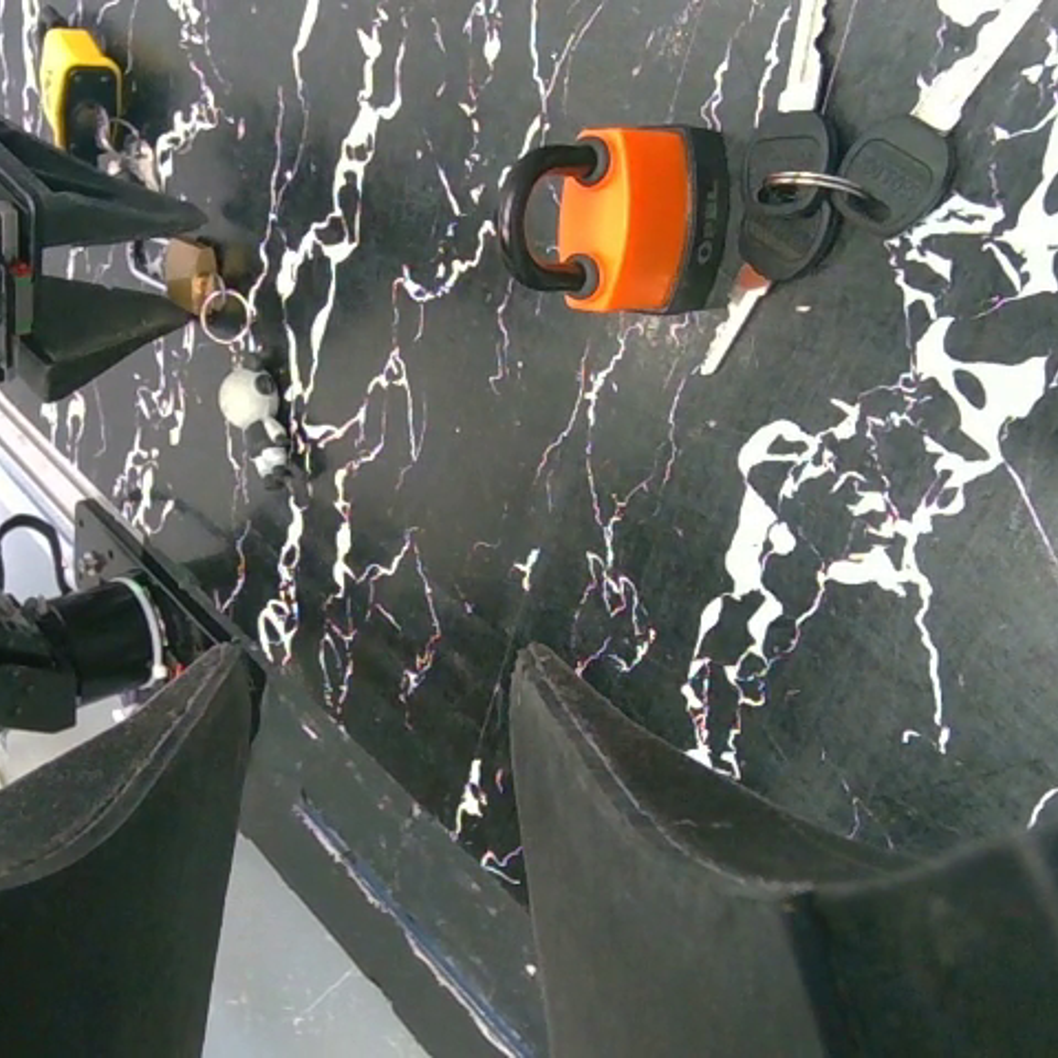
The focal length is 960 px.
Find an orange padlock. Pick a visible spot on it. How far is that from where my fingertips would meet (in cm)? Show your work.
Where the fingertips would meet: pixel (338, 652), depth ≈ 14.9 cm
Orange padlock: pixel (644, 214), depth ≈ 22.3 cm
Forward = object depth − fingertip depth = 22.3 − 14.9 = 7.4 cm
Right of the fingertips ≈ 6.7 cm
Down from the fingertips ≈ -9.3 cm
Straight-line distance = √(forward² + right² + down²) = √(7.4² + 6.7² + (-9.3)²) = 13.6 cm
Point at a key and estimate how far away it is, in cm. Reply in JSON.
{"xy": [898, 159], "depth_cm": 21.0}
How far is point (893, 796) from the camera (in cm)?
24.6
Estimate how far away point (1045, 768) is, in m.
0.22
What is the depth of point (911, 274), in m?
0.21
